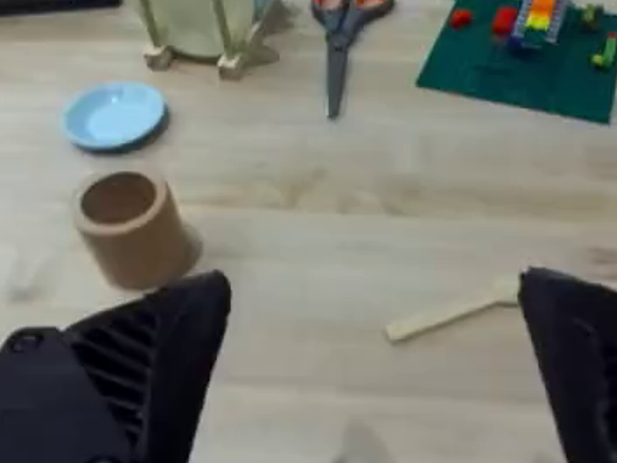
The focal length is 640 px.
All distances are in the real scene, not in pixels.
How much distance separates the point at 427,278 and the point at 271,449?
14.3 centimetres

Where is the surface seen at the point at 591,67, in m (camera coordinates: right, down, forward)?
(0.240, -0.140, 0.524)

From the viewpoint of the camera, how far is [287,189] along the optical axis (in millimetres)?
470

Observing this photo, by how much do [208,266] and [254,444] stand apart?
12.8 centimetres

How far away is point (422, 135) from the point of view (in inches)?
19.46

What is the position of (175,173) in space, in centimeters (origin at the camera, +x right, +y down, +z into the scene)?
(-9.8, -4.3, 49.1)

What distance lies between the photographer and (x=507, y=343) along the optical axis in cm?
37.1

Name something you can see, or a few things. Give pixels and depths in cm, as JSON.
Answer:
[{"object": "wooden fork", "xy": [455, 313], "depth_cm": 38.4}, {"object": "tan container", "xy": [133, 229], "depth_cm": 38.5}]

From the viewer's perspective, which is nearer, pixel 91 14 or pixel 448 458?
pixel 448 458

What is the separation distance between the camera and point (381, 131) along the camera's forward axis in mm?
501

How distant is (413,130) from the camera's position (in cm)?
49.8

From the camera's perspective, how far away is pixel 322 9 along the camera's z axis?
597mm

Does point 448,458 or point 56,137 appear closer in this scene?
point 448,458

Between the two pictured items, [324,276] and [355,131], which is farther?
[355,131]

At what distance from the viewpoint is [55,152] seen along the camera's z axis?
518 mm

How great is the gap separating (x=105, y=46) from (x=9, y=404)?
1.752 ft

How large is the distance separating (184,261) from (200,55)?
225mm

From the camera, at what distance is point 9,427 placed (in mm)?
124
